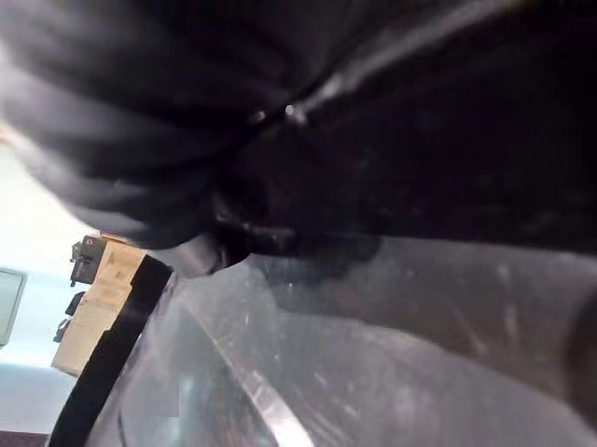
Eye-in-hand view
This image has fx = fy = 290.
farther from camera: the spot at column 373, row 391 than the spot at column 570, row 94? (Y/N)
Y.

The spot at column 390, row 117 is how far from the camera? Use a full sentence.
Measured from the camera, the spot at column 390, row 117 is 2.9 in away.

the camera and the spot at column 352, row 399 more than 2 in apart? (Y/N)
Y.

Depth reading at the spot at column 162, row 221? Use a full sentence.
From the lens, the spot at column 162, row 221 is about 3.1 in away.

Find the depth of the spot at column 506, row 142. Use a full sentence.
The camera sees the spot at column 506, row 142 at a depth of 2.8 in.

